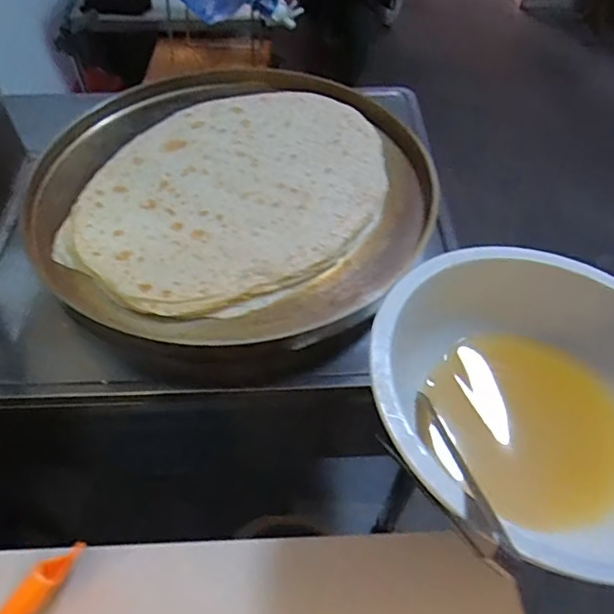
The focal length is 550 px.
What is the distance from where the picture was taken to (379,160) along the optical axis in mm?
864

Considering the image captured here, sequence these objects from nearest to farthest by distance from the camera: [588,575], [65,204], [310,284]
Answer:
[588,575] → [310,284] → [65,204]

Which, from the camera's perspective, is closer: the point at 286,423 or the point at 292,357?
the point at 292,357

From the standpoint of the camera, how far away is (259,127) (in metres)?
0.88

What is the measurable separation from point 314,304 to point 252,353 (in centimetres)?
10.5

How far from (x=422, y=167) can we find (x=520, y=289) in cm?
41.2

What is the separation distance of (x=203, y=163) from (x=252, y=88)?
189 millimetres

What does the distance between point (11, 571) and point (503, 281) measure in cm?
47.6

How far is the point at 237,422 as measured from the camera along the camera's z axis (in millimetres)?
721

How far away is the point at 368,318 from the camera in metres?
0.67

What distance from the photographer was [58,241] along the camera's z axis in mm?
750

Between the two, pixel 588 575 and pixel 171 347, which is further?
pixel 171 347

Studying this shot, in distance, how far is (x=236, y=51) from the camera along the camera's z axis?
1508 millimetres

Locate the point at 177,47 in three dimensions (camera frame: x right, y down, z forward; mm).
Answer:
(-350, -701, 1497)

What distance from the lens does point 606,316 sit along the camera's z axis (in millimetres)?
468

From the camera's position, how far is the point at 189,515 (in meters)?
0.98

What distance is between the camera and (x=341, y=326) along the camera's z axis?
0.67m

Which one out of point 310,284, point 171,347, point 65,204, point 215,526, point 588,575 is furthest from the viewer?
point 215,526

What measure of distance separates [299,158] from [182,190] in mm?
183

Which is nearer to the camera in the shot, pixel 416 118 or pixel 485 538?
pixel 485 538

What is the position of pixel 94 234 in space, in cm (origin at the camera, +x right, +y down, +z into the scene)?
(-28.3, -9.7, 73.9)

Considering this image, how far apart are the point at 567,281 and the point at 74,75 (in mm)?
1299

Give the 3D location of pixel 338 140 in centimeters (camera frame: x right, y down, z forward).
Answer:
(5.0, -26.1, 86.7)
